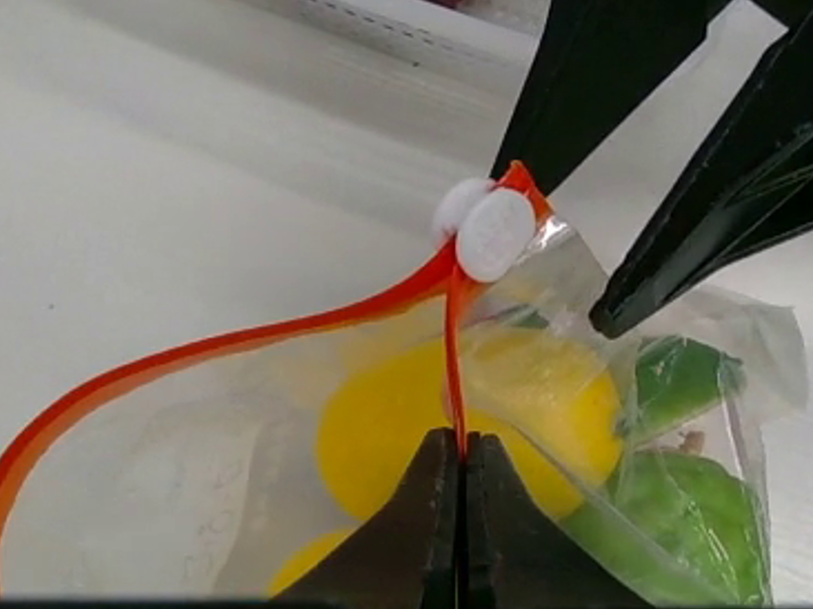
white slider (x, y) ... 480,227
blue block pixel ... can't see any blue block
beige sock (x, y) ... not in view
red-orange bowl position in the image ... can't see any red-orange bowl
